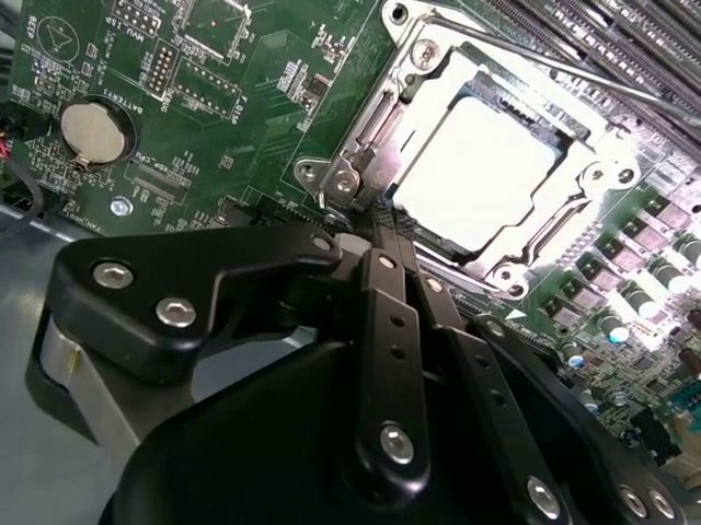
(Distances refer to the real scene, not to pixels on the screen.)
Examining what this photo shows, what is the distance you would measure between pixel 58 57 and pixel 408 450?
0.151 metres

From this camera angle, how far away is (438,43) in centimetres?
12.5

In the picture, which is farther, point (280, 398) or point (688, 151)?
point (688, 151)

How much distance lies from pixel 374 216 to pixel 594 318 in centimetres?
10.6

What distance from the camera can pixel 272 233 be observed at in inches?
4.20

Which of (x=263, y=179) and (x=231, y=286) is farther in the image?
(x=263, y=179)

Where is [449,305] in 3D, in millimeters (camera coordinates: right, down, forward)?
(27, 12, 118)

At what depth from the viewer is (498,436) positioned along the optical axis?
72 mm

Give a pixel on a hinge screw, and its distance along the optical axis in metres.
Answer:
(342, 183), 0.146 metres

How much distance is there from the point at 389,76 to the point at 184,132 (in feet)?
0.228

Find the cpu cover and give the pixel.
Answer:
(422,82)

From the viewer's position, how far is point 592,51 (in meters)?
0.127

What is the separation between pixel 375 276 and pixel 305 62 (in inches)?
2.83

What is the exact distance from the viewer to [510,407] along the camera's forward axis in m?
0.082

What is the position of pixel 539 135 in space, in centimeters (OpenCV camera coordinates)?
(6.1, -4.0, 13.8)

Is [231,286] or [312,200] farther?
[312,200]

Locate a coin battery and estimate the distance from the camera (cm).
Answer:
(94, 130), 13.8 cm

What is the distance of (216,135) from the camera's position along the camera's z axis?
144mm

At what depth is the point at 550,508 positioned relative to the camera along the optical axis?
6.3 centimetres

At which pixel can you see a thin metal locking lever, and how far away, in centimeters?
(588, 76), 13.1 centimeters

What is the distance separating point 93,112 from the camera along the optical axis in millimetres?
135
